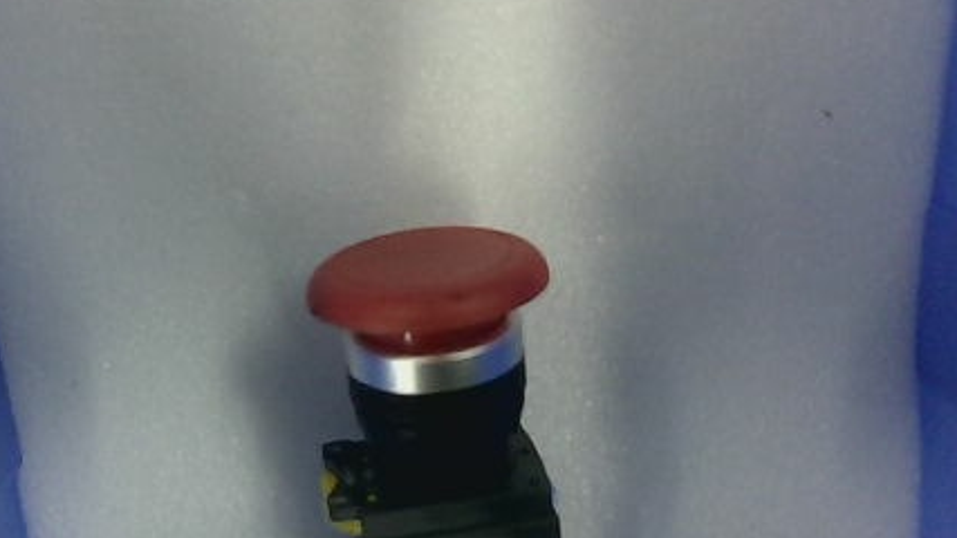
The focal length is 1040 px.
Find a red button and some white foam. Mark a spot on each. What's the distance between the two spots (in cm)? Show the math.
Red button: at (417, 290), depth ≈ 16.2 cm
White foam: at (247, 21), depth ≈ 17.5 cm
Gap in the image plane ≈ 5.3 cm
Depth gap = 17.5 - 16.2 = 1.3 cm
Distance = √(gap in the image plane² + depth gap²) = √(5.3² + 1.3²) = 5.5 cm
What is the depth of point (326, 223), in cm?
18.6
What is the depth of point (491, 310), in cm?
16.1
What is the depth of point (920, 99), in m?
0.18
